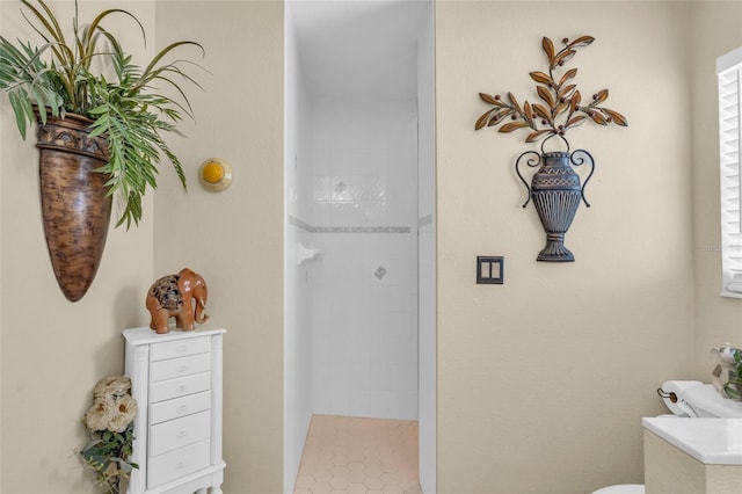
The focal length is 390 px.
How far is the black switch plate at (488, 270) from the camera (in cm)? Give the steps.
Opposite edges: (490, 256), (490, 284)
Actual size ≈ 12.9 cm
Apparent size = 284 - 256 = 28 px
Depth = focal length × actual size / apparent size = 390 × 12.9 / 28 = 179.7 cm
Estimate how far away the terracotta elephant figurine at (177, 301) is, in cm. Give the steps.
Opposite edges: (183, 268), (183, 331)
Actual size ≈ 25.2 cm
Apparent size = 331 - 268 = 63 px
Depth = focal length × actual size / apparent size = 390 × 25.2 / 63 = 156.0 cm
